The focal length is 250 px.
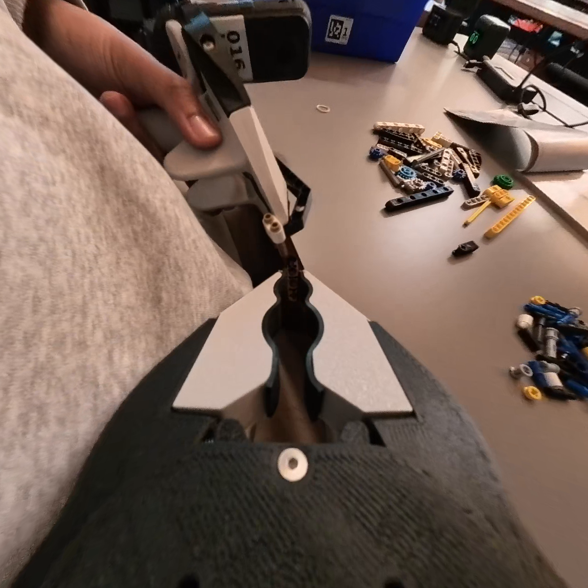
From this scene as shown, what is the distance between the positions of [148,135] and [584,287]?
363 mm

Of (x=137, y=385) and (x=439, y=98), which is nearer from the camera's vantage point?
(x=137, y=385)

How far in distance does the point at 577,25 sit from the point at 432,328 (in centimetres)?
208.2

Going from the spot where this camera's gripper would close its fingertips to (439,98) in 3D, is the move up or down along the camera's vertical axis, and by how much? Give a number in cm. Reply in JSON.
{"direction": "up", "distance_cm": 30.5}

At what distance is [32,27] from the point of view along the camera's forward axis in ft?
0.441

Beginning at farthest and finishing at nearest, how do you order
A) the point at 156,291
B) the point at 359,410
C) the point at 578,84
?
1. the point at 578,84
2. the point at 156,291
3. the point at 359,410

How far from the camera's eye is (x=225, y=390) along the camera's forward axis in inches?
2.69

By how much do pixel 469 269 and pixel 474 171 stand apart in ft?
0.491

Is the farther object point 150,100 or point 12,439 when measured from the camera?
point 150,100

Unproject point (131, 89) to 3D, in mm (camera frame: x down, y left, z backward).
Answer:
(-119, 95, -144)

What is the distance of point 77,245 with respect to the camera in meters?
0.067

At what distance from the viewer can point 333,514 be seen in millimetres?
43

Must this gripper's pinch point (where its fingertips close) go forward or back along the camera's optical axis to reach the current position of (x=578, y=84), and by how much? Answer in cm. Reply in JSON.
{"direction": "forward", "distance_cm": 119.3}

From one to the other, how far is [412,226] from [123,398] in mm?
233

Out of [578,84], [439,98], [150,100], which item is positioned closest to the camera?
[150,100]

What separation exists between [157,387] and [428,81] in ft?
2.001

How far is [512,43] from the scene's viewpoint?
1.552 m

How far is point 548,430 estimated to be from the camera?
0.467 feet

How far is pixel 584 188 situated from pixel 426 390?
431 mm

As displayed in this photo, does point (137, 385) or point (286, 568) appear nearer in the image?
point (286, 568)

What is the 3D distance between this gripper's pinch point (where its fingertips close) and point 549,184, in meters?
0.358

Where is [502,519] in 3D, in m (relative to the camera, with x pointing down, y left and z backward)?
(0.042, -0.039, -0.046)

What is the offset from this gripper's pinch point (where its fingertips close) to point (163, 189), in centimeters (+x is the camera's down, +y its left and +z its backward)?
(-2.8, 5.3, 5.2)

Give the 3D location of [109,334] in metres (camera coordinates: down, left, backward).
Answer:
(0.011, 0.051, -0.069)

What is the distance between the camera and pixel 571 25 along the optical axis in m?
1.204

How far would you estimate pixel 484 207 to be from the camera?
0.247 metres

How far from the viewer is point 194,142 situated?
0.138 m
